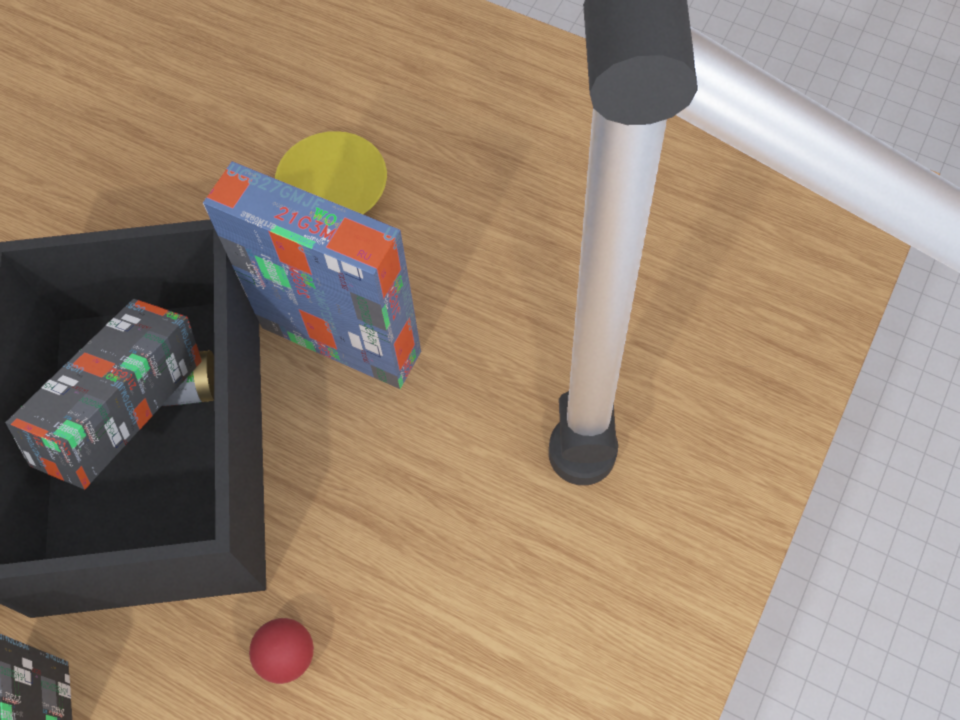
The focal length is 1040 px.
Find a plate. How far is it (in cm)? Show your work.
Location: (336, 169)
Edge pixels: (292, 147), (384, 185)
Apparent size = √((384 - 292)² + (185 - 147)²) = 100 px
Actual size ≈ 13.8 cm
Distance = focal length · actual size / apparent size = 1040 · 13.8 / 100 = 143.5 cm
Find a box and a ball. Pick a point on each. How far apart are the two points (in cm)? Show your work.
Box: pixel (105, 393), depth ≈ 107.4 cm
Ball: pixel (281, 650), depth ≈ 106.0 cm
Difference across the image ≈ 32.0 cm
Depth difference = 107.4 - 106.0 = 1.4 cm
Distance = √(difference across the image² + depth difference²) = √(32.0² + 1.4²) = 32.0 cm
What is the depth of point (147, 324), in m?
1.145
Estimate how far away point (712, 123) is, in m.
0.602
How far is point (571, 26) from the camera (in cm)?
226.0
